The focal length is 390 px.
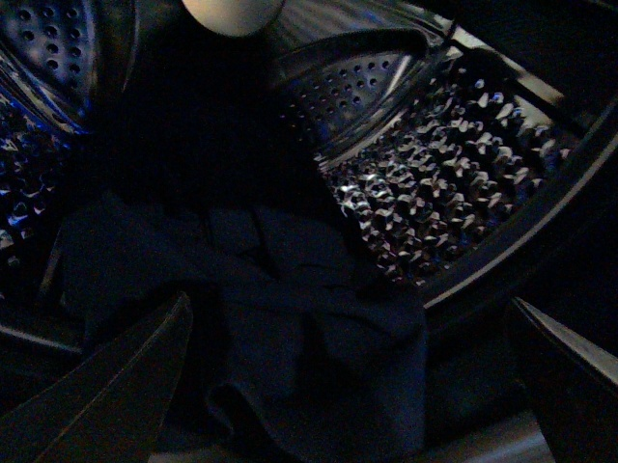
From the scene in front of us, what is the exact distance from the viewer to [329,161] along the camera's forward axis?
542 mm

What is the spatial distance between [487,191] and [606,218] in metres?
0.184

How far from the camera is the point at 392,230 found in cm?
42.1

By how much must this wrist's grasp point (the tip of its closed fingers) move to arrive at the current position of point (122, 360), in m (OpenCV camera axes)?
(-0.047, 0.006, -0.027)

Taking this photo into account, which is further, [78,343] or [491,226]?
[491,226]

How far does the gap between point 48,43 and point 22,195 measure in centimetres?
16.3

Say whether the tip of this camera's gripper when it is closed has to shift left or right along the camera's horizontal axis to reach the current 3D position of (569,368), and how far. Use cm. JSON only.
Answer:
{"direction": "right", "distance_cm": 4.2}

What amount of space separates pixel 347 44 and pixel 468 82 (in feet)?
0.529

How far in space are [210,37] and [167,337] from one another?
0.434 metres

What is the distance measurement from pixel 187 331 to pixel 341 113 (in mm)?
481

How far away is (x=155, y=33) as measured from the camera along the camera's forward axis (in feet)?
1.333

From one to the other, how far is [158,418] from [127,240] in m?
0.168

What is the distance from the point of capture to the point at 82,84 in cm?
41.2

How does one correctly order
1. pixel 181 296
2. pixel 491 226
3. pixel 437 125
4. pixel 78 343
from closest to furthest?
1. pixel 181 296
2. pixel 78 343
3. pixel 491 226
4. pixel 437 125

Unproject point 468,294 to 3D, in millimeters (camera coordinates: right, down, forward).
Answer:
(108, 39, 260)

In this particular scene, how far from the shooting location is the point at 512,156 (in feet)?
1.204

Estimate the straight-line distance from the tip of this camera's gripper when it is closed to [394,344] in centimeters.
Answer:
13.0

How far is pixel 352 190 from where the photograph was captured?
1.605ft

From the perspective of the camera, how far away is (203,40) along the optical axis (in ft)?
1.420

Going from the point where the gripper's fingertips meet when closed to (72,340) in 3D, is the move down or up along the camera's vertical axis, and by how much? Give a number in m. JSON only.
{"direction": "down", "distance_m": 0.039}

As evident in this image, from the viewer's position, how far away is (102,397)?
6.7 centimetres

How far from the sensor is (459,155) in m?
0.419

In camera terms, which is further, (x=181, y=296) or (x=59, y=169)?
(x=59, y=169)

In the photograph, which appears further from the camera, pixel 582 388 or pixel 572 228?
pixel 572 228

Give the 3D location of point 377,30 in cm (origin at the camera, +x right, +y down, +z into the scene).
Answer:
(8.6, -26.0, 48.1)

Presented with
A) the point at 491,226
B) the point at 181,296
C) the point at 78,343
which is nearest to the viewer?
the point at 181,296

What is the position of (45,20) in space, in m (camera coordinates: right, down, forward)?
(-0.258, -0.213, 0.375)
